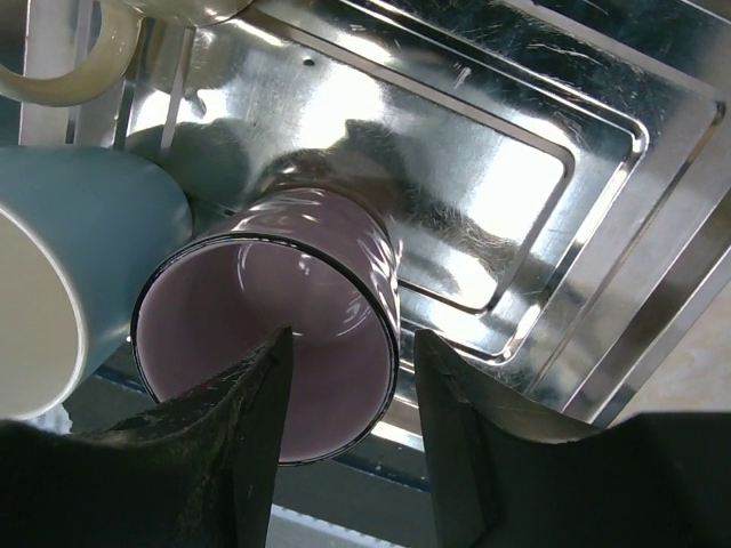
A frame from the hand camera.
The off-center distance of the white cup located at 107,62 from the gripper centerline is 94 millimetres to the left.
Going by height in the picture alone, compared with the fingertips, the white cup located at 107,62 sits higher.
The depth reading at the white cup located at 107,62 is 168 millimetres.
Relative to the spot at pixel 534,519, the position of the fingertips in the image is higher.
